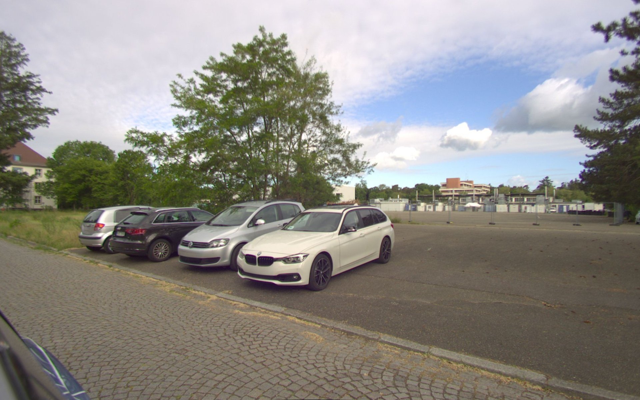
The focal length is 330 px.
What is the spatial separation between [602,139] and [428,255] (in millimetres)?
43007

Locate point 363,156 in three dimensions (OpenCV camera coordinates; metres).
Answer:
(3.18, -2.68, 21.82)

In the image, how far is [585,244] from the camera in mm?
10342

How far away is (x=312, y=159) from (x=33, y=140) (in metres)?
61.0

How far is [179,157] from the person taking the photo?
1588 cm

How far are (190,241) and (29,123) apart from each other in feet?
215

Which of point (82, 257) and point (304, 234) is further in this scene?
point (82, 257)

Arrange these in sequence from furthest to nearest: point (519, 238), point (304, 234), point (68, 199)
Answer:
point (68, 199)
point (519, 238)
point (304, 234)

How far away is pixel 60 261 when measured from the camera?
29.7ft

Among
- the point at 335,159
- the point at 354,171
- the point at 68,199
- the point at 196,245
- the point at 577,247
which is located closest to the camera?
the point at 196,245

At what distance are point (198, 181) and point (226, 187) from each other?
1833mm

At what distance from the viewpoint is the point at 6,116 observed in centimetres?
5370

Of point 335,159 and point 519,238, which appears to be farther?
point 335,159

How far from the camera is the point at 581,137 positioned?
39.4 m

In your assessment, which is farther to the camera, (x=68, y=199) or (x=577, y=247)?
(x=68, y=199)

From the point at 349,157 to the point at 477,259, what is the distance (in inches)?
559

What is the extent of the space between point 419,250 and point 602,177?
38.7 metres

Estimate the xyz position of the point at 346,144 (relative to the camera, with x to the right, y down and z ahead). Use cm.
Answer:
(201, -334, 2116)

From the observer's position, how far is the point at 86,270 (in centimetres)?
774

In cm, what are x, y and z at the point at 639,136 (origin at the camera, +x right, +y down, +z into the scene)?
(3242, -602, 3322)

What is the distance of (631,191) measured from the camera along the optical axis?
115 feet

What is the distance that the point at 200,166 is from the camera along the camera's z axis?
1610 cm

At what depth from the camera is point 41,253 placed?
10941 millimetres
